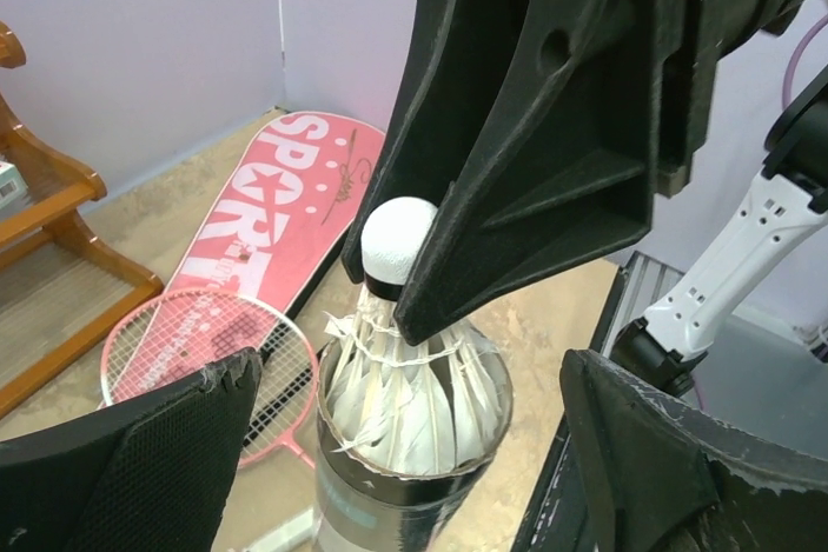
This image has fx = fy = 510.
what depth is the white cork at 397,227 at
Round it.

14 cm

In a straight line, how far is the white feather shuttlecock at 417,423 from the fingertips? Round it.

2 cm

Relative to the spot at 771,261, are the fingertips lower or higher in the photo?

lower

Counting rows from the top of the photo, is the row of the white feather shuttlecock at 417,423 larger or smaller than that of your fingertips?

larger

